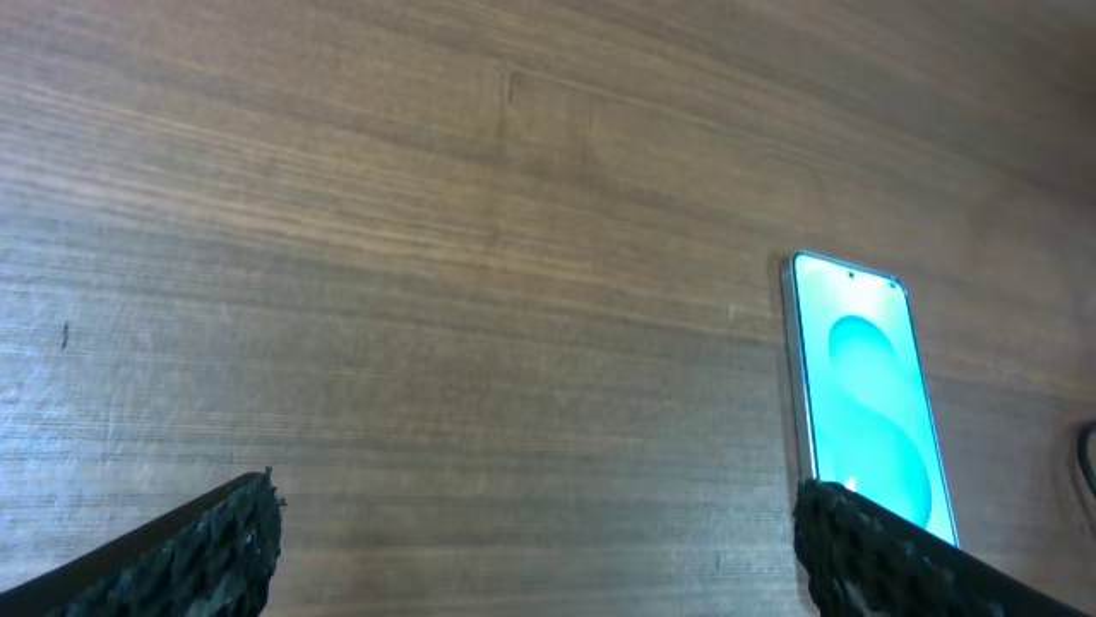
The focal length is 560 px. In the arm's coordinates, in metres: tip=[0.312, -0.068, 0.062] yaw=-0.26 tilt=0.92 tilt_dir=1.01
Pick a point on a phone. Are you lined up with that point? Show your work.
Phone: pixel (869, 446)
Spot straight below the gripper: (449, 523)
Offset right in the picture ≈ 0.167 m
Offset up in the picture ≈ 0.032 m
Picture right, in the arm's axes = (cos(yaw), sin(yaw)) = (cos(-0.26), sin(-0.26)) = (0.966, -0.257)
Picture up, in the arm's axes = (-sin(yaw), cos(yaw)) = (0.257, 0.966)
Move = offset right × picture right + offset up × picture up = 0.167 × (0.966, -0.257) + 0.032 × (0.257, 0.966) = (0.170, -0.012) m
Goal = tip + move = (0.312, -0.068) + (0.170, -0.012) = (0.482, -0.080) m
Length of the move = √(0.170² + (-0.012)²) = 0.170 m
Lined up (within 0.02 m)? 0.170 ≥ 0.02, so no
